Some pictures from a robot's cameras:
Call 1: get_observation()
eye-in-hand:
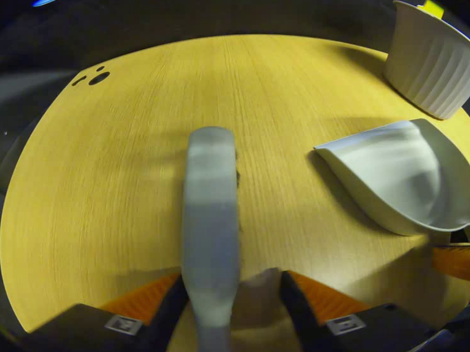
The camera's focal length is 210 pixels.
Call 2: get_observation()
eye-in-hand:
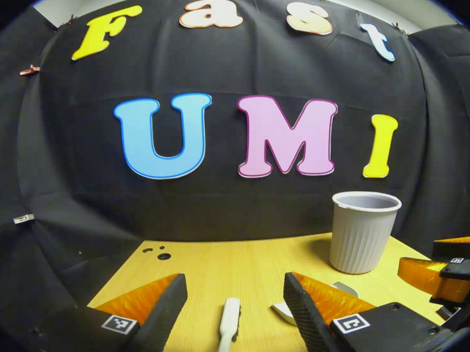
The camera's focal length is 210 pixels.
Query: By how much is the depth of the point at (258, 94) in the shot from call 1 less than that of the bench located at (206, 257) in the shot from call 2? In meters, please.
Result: 0.415 m
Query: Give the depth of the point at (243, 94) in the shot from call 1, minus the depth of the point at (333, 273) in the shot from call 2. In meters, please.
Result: -0.248 m
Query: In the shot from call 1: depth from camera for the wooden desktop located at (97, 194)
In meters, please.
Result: approx. 0.200 m
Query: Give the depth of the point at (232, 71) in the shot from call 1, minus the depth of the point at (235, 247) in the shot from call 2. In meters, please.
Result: -0.461 m
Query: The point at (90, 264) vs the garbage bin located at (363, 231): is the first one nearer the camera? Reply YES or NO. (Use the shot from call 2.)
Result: NO
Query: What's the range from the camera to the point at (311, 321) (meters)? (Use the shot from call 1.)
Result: approx. 0.064 m
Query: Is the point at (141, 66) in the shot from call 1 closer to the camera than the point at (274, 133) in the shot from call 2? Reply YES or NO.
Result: YES
